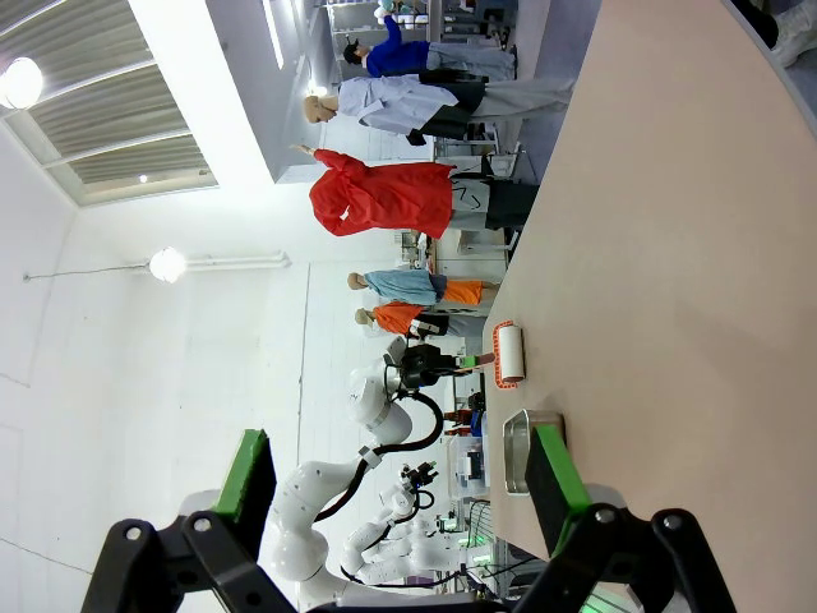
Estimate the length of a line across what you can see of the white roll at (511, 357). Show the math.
Actual size ≈ 10.7 cm
Edge pixels: (510, 326), (512, 382)
Size in the image = √((512 - 510)² + (382 - 326)²) = 56 px
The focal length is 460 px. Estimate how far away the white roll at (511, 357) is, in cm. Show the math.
Distance from the camera = focal length · actual size / size in the image = 460 · 10.7 / 56 = 87.9 cm
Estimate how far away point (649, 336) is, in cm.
38.8
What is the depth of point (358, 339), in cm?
531.8
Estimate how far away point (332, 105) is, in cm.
250.3
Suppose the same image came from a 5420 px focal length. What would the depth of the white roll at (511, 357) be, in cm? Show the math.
Distance from the camera = focal length · actual size / size in the image = 5420 · 10.7 / 56 = 1035.6 cm
